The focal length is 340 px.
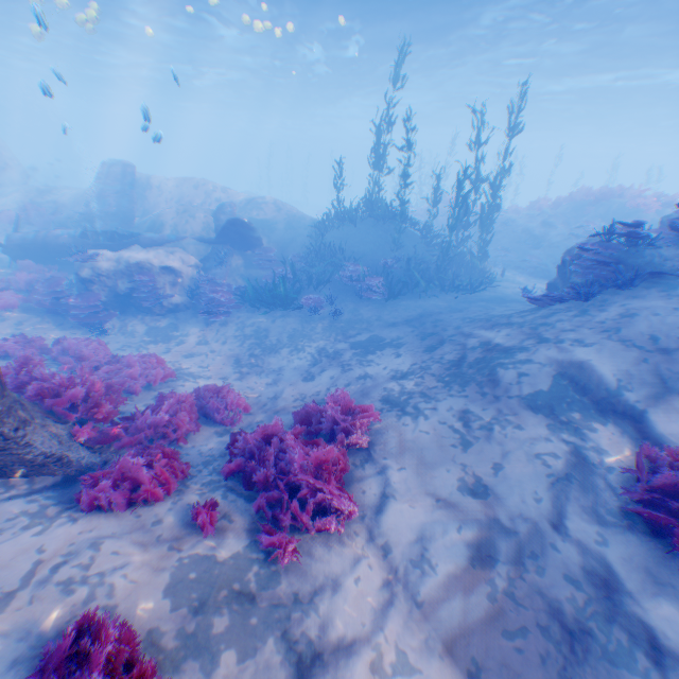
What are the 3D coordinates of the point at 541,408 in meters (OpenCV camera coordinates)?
(3.23, 1.11, 5.43)

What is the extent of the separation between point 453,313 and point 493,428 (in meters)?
6.19

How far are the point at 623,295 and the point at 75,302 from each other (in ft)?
50.9

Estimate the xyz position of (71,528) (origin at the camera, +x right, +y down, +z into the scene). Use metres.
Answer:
(-2.82, 1.99, 3.57)

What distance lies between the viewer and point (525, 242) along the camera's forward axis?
63.4 ft

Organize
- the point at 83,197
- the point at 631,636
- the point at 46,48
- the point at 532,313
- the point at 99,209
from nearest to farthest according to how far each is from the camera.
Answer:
1. the point at 631,636
2. the point at 532,313
3. the point at 99,209
4. the point at 83,197
5. the point at 46,48

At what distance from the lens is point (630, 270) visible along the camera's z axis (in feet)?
24.1

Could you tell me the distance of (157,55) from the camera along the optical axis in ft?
98.6

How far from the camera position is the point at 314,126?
62625 millimetres

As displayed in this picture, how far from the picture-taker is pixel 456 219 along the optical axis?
12992 millimetres

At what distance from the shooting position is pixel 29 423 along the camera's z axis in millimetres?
4535

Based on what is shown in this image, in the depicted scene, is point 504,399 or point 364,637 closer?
point 364,637

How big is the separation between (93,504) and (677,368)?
326 inches

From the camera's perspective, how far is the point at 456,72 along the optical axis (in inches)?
1115

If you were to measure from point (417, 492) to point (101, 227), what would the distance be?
61.6 feet

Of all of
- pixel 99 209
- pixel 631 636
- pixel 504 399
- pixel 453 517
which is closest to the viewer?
pixel 631 636

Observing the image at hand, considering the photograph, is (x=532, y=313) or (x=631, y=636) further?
(x=532, y=313)

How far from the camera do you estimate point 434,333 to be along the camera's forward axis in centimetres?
968

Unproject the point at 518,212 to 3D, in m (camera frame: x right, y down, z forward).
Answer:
(12.28, -8.71, 23.31)

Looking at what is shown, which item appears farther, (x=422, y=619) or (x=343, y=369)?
(x=343, y=369)

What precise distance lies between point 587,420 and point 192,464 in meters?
6.05

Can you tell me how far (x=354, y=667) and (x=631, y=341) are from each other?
6.41 meters

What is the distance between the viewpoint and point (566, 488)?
4254 mm
